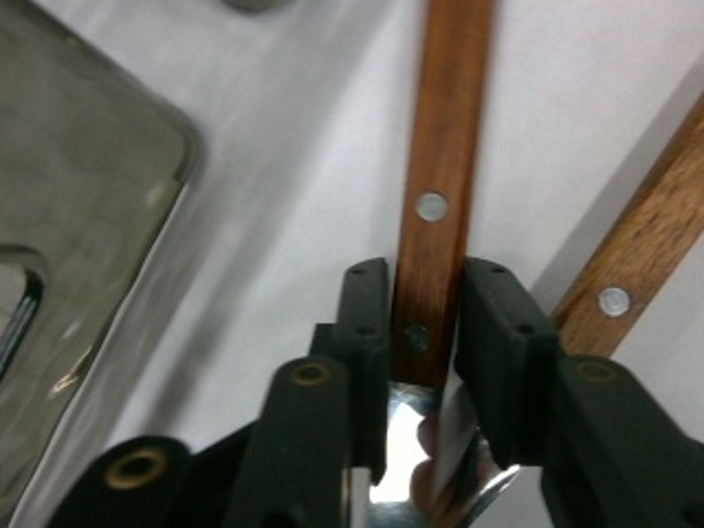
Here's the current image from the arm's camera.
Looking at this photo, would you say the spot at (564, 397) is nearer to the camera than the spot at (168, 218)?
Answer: yes
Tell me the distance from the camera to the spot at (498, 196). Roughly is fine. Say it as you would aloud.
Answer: eleven centimetres
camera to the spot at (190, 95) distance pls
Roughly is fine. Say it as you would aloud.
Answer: twelve centimetres
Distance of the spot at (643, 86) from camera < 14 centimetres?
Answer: yes
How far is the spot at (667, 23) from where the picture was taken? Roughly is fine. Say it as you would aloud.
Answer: ten centimetres
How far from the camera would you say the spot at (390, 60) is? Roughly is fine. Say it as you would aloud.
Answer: eleven centimetres
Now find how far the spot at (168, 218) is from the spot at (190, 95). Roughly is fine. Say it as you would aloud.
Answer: three centimetres
